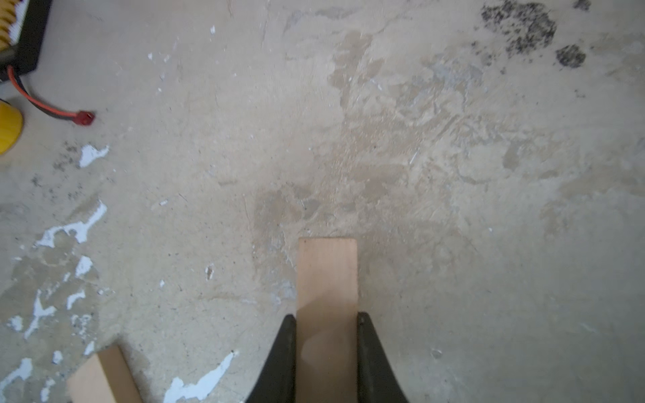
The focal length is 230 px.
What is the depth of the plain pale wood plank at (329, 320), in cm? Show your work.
Physical size ≈ 2.3 cm
Edge pixels: (296, 320), (356, 320)
Apparent size = 356 - 296 = 60 px
Distance from the camera = focal length · physical size / apparent size = 230 · 2.3 / 60 = 8.8 cm
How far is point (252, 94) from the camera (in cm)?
20.1
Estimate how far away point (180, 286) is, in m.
0.165
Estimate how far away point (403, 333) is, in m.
0.136
